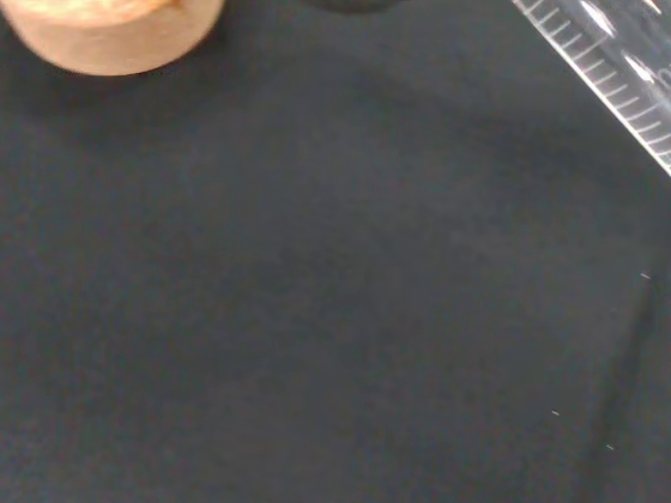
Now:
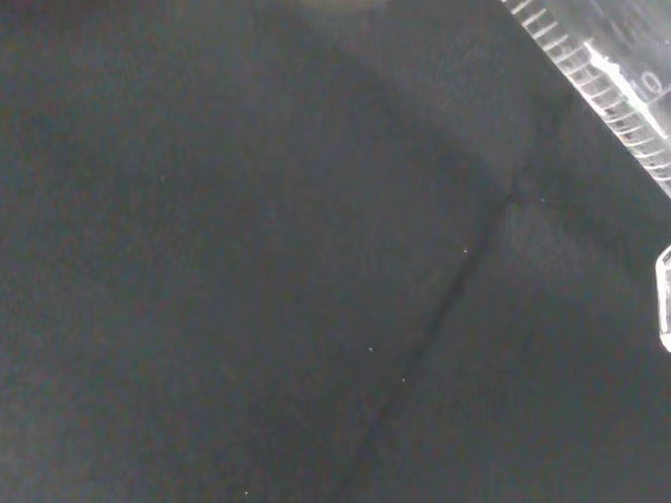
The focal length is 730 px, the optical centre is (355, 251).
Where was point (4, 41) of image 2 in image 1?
[107, 164]
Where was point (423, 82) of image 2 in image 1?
[537, 105]
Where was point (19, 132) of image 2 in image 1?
[130, 244]
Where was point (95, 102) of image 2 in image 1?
[198, 200]
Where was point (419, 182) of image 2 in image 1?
[562, 209]
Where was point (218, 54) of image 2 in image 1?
[311, 129]
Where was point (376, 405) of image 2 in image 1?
[580, 482]
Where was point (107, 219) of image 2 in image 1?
[224, 313]
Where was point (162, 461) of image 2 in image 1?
out of view
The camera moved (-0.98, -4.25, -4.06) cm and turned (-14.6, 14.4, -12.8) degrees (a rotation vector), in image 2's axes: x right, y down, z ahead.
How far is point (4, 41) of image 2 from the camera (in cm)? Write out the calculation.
Same point in image 1: (107, 164)
Lens distortion: small
Corrected for the turn = (107, 164) rotated by (14.6, -14.4, 12.8) degrees = (-97, -151)
Disparity in y = -151 - 41 = -192 px
Pixels from centre = -151 - 251 = -402 px
Depth = (focal length * move down - pixels from centre * move ahead) / disparity = (730 * (-4.25) - (-402) * (-4.06)) / (-192) = (-3102.5 - 1632.12) / (-192) = -4734.62 / (-192) = 24.7 cm
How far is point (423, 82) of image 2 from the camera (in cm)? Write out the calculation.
Same point in image 1: (537, 105)
Lens distortion: small
Corrected for the turn = (537, 105) rotated by (14.6, -14.4, 12.8) degrees = (408, -66)
Disparity in y = -66 - 82 = -148 px
Pixels from centre = -66 - 251 = -317 px
Depth = (focal length * move down - pixels from centre * move ahead) / disparity = (730 * (-4.25) - (-317) * (-4.06)) / (-148) = (-3102.5 - 1287.02) / (-148) = -4389.52 / (-148) = 29.7 cm
